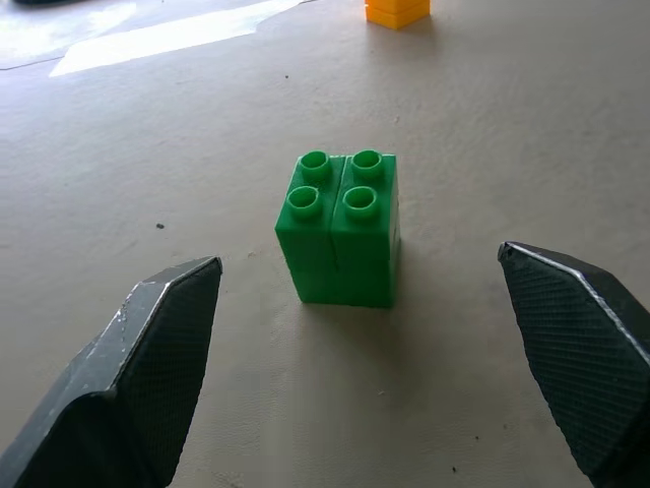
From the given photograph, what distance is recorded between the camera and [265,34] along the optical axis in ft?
0.92

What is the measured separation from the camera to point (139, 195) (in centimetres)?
18.7

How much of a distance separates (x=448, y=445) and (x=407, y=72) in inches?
7.44

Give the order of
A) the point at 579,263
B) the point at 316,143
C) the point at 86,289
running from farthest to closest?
the point at 316,143, the point at 86,289, the point at 579,263

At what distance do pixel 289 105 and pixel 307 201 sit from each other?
11.8 centimetres

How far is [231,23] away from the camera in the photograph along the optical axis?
0.30 metres

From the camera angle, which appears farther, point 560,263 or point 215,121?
point 215,121

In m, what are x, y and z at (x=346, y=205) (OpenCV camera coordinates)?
(0.006, -0.011, 0.109)

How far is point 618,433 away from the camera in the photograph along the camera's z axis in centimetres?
6.1

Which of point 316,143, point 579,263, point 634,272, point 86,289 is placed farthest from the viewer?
point 316,143

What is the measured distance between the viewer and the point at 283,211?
0.12m

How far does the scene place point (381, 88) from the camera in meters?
0.21

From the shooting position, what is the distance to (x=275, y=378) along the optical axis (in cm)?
12.0

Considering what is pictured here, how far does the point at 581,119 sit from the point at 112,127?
0.805 feet

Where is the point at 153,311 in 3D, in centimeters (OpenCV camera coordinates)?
(-2.9, 1.1, 6.7)

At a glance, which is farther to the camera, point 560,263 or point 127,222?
point 127,222

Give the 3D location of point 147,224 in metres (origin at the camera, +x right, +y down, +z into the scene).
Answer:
(-0.077, -0.009, 0.173)

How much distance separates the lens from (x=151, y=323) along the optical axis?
0.213ft

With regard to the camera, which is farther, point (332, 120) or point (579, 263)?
point (332, 120)

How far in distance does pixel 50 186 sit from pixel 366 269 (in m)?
0.18

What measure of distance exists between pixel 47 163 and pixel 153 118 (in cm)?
6.3

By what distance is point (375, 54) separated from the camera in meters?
0.24

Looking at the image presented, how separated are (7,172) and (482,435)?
26.2cm
